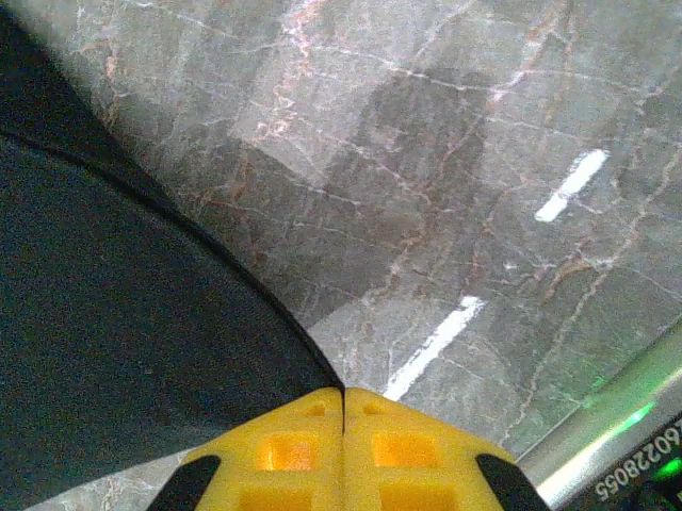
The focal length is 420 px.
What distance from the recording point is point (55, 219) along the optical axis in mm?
137

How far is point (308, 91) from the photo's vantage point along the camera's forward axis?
11.4cm

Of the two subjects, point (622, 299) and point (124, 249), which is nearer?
point (622, 299)

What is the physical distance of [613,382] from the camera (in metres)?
0.12

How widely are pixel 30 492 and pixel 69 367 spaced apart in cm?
7.9

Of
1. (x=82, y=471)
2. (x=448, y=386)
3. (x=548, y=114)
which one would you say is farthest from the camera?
(x=82, y=471)

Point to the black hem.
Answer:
(129, 309)

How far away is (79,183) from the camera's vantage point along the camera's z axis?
132 mm

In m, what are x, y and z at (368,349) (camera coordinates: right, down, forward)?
(0.007, 0.032, 0.136)

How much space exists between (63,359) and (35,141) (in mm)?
82

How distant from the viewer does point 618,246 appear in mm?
112

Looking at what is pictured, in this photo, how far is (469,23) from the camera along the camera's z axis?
10.3 cm

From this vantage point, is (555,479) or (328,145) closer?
(328,145)

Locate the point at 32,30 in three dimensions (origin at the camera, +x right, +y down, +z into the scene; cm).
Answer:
(-9.3, -6.6, 12.3)

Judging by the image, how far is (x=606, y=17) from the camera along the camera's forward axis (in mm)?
97

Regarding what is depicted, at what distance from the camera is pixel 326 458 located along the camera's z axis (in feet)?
0.21

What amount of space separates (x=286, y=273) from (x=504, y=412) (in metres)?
0.08

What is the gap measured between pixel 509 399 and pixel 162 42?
15.0 centimetres
